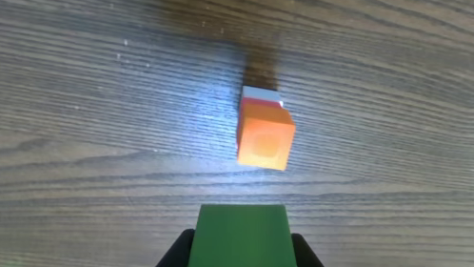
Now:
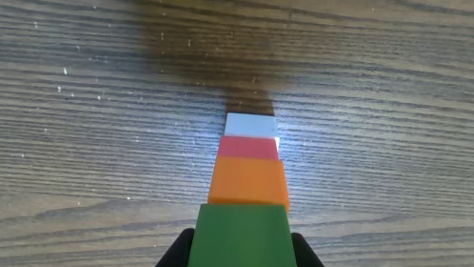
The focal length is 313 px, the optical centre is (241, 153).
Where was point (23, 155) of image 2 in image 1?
[77, 108]
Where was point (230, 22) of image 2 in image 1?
[253, 19]
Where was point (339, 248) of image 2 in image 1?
[317, 205]
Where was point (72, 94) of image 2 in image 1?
[127, 61]
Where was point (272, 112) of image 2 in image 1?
[276, 88]
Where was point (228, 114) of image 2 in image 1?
[244, 87]
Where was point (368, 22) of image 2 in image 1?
[348, 29]
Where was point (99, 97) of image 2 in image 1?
[148, 65]
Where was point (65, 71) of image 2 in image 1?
[125, 42]
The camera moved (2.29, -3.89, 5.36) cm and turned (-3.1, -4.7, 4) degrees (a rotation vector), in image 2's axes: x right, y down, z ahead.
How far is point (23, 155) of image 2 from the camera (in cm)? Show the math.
In image 1: (77, 108)
Lens distortion: small
With the camera's turn undone = (77, 108) rotated by (3.1, 4.7, -4) degrees = (104, 103)
Disparity in x = 104 − 23 = 81 px
Pixels from centre = 104 − 241 = -137 px
Depth = (focal length × move right − pixels from centre × move ahead) ÷ disparity = (313 × 2.29 − (-137) × 5.36) ÷ 81 = (716.77 − (-734.32)) ÷ 81 = 1451.09 ÷ 81 = 17.9 cm
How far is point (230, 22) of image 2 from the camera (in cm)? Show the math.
In image 1: (253, 19)
Lens distortion: small
With the camera's turn undone = (253, 19) rotated by (3.1, 4.7, -4) degrees = (269, -4)
Disparity in x = 269 − 230 = 39 px
Pixels from centre = 269 − 241 = 28 px
Depth = (focal length × move right − pixels from centre × move ahead) ÷ disparity = (313 × 2.29 − 28 × 5.36) ÷ 39 = (716.77 − 150.08) ÷ 39 = 566.69 ÷ 39 = 14.5 cm
